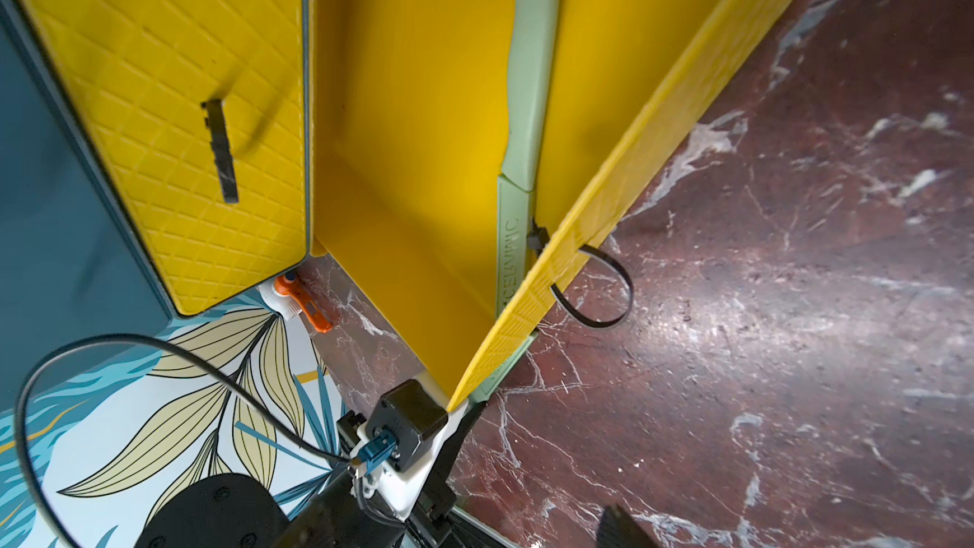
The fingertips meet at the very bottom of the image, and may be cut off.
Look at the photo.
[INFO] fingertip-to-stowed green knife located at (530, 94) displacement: right 2.7 centimetres, up 9.2 centimetres, forward 11.5 centimetres
